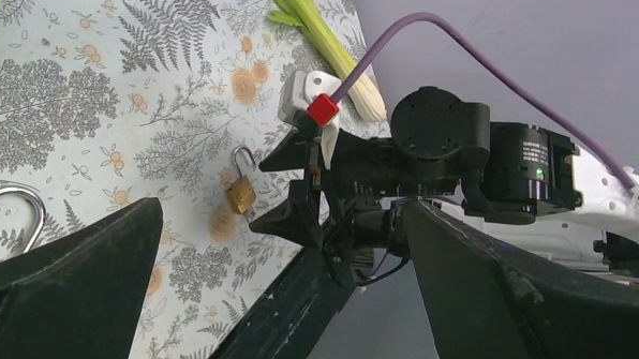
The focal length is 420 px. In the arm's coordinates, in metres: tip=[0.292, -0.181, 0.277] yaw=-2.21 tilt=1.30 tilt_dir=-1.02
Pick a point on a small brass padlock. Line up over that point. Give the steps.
Small brass padlock: pixel (239, 192)
Where the gripper would land: (2, 230)
Offset right in the picture ≈ 0.231 m
Offset up in the picture ≈ 0.056 m
Picture right, in the arm's axes = (cos(yaw), sin(yaw)) = (cos(-2.21), sin(-2.21)) = (-0.597, -0.803)
Picture up, in the arm's axes = (-sin(yaw), cos(yaw)) = (0.803, -0.597)
Move = offset right * picture right + offset up * picture up = 0.231 * (-0.597, -0.803) + 0.056 * (0.803, -0.597) = (-0.093, -0.219) m
Target = tip + move = (0.292, -0.181) + (-0.093, -0.219) = (0.199, -0.400) m
Length of the move = sqrt((-0.093)^2 + (-0.219)^2) = 0.238 m
Lined up already (within 0.02 m)? 0.238 >= 0.02, so no
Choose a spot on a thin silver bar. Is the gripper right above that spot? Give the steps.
Thin silver bar: pixel (25, 192)
Where the gripper would land: (2, 230)
Offset right in the picture ≈ 0.009 m
Offset up in the picture ≈ 0.028 m
Picture right, in the arm's axes = (cos(yaw), sin(yaw)) = (cos(-2.21), sin(-2.21)) = (-0.597, -0.803)
Picture up, in the arm's axes = (-sin(yaw), cos(yaw)) = (0.803, -0.597)
Move = offset right * picture right + offset up * picture up = 0.009 * (-0.597, -0.803) + 0.028 * (0.803, -0.597) = (0.017, -0.024) m
Target = tip + move = (0.292, -0.181) + (0.017, -0.024) = (0.309, -0.205) m
Length of the move = sqrt(0.017^2 + (-0.024)^2) = 0.029 m
Lined up (within 0.02 m)? 0.029 >= 0.02, so no
